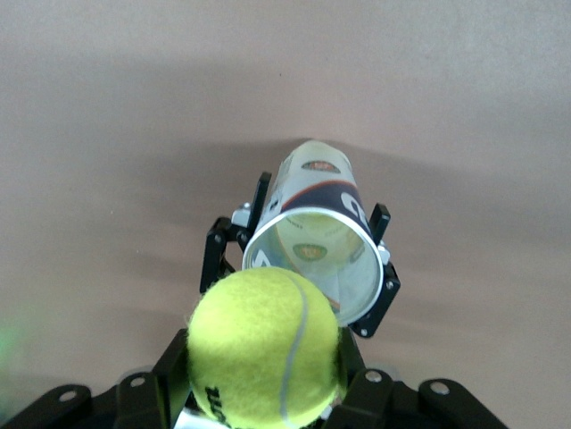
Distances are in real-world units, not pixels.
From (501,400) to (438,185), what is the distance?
1.182 ft

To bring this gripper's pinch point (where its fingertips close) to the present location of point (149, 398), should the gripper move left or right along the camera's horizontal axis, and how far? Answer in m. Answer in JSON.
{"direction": "left", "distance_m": 0.031}

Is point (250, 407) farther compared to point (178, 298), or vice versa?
point (178, 298)

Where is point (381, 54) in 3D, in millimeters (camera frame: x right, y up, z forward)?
(89, 153, 326)

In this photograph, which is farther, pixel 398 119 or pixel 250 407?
pixel 398 119

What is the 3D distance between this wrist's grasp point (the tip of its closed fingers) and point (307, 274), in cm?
6.8

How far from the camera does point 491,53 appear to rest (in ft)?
1.030

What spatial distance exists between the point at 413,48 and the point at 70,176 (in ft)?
1.355

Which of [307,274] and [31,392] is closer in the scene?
[307,274]

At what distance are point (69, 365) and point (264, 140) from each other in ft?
1.733

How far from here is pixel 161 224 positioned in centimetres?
43.7

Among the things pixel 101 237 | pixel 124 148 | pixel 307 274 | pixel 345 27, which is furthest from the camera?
pixel 101 237

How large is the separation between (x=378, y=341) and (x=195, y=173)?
13.07 inches

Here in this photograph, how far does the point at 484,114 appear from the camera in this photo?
13.27 inches

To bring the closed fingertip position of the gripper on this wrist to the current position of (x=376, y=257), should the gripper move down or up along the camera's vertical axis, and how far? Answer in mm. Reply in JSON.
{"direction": "up", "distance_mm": 36}

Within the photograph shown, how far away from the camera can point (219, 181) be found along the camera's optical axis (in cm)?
40.2

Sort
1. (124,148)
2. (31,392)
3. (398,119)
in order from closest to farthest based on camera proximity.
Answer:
1. (398,119)
2. (124,148)
3. (31,392)

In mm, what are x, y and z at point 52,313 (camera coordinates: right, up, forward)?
(-367, -152, 533)

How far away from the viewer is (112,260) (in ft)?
1.549

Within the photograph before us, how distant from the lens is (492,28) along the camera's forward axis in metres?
0.306

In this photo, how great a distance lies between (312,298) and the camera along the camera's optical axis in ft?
0.450

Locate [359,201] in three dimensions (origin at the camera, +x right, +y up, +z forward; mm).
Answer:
(51, 10, 244)

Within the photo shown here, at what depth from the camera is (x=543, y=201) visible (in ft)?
1.202

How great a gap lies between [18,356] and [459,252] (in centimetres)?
71.9

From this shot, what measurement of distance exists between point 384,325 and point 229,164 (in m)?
0.293

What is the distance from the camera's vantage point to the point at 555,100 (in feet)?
1.064

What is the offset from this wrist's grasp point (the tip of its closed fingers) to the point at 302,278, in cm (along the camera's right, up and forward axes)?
(1.7, 3.3, -1.8)
